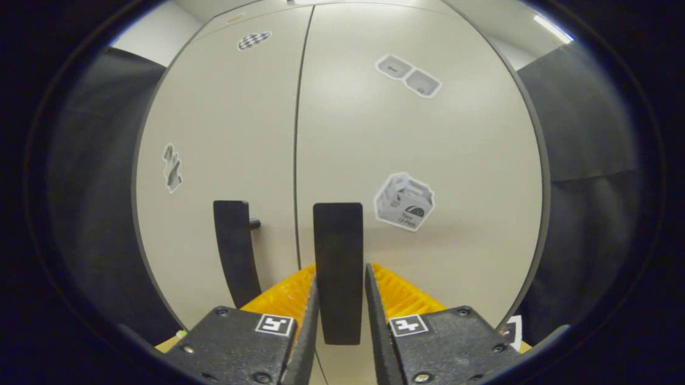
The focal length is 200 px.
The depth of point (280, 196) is 15.3 centimeters.
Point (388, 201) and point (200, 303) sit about 26.4 centimeters from each other.
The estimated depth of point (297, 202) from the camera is 15.2 centimeters.
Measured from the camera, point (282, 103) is 15.4 centimeters away.
